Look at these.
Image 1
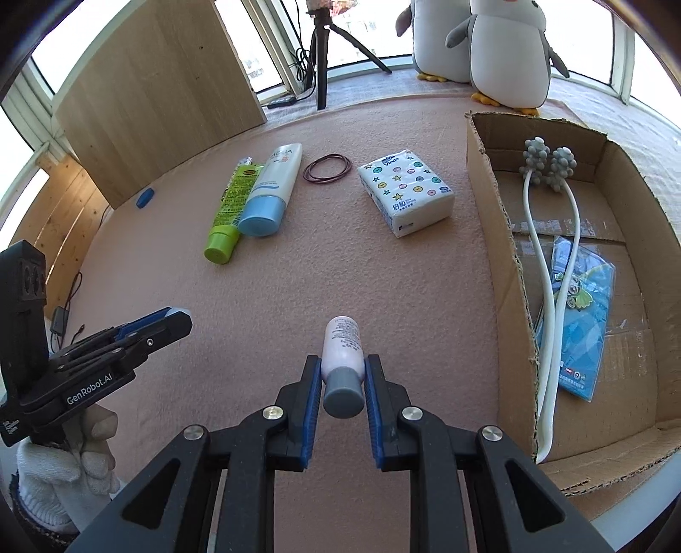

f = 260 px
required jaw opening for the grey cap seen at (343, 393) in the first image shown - 14 millimeters
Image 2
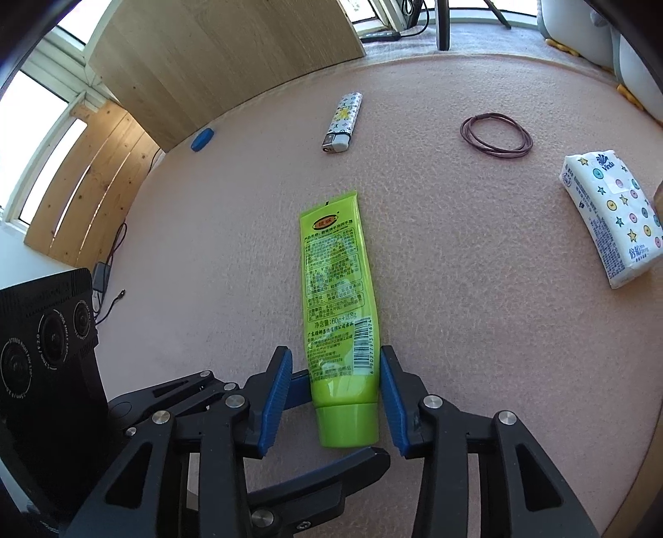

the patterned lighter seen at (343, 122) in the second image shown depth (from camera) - 188 millimeters
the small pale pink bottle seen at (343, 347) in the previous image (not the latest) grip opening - 19 millimeters
